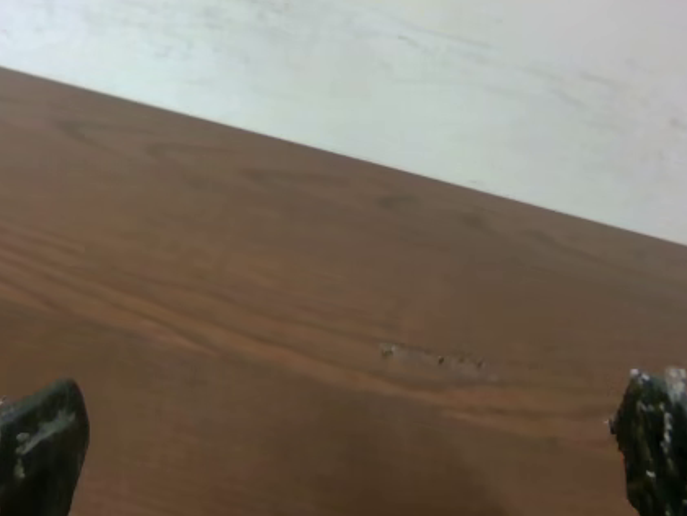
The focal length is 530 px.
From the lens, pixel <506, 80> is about 55 cm away.
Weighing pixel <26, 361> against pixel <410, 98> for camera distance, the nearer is pixel <26, 361>.
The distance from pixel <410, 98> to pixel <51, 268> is 39 cm.
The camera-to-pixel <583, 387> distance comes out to 37 cm.
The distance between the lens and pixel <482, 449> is 31 cm.
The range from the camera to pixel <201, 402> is 29 cm.
